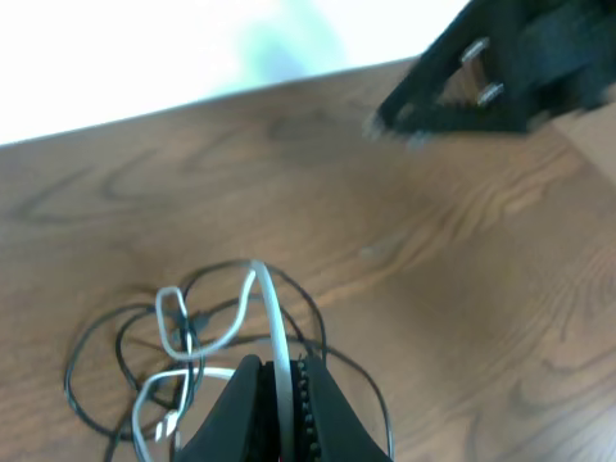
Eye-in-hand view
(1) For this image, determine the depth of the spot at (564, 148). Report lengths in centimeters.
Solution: 80.2 cm
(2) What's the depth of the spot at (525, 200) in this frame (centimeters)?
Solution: 69.2 cm
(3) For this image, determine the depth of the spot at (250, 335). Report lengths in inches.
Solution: 17.7 in
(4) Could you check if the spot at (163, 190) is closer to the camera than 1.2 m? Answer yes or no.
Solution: yes
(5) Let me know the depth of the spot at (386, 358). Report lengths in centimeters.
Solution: 48.3 cm
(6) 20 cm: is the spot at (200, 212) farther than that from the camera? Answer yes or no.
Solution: yes
